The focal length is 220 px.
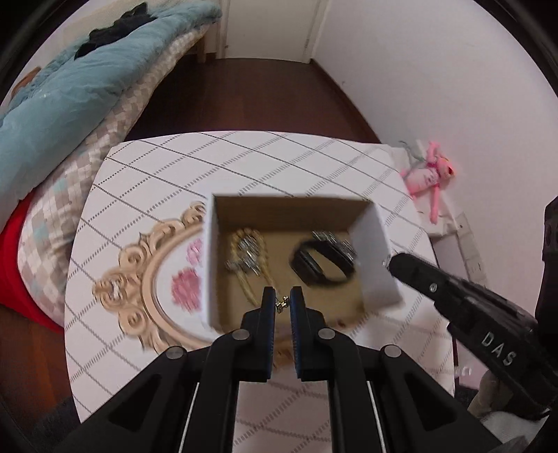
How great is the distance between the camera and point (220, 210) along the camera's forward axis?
212 millimetres

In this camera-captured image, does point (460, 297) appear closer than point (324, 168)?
Yes

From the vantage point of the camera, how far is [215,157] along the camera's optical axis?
0.301 meters

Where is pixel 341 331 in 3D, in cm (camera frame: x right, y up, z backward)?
(7.0, -10.9, -22.3)

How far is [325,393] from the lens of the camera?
0.616ft

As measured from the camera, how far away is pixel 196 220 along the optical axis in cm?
25.1

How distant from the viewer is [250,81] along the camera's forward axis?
1.275m

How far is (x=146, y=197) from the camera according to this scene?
0.253 metres

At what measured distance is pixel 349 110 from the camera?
1.262 m

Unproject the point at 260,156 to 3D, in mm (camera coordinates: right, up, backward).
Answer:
(-32, 124, -316)

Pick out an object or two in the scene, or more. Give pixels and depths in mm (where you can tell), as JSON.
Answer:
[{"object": "black band", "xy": [322, 263]}, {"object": "white box", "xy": [374, 265], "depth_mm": 223}, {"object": "small gold earring", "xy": [281, 304]}]

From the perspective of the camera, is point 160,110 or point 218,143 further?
point 160,110

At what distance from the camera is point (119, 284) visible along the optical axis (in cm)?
19.7

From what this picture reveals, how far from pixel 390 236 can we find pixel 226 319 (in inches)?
10.07

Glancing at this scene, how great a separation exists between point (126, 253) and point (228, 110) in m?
1.142

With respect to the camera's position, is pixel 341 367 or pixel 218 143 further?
pixel 218 143

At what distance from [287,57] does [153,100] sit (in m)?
1.384

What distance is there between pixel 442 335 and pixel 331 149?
37.0 centimetres
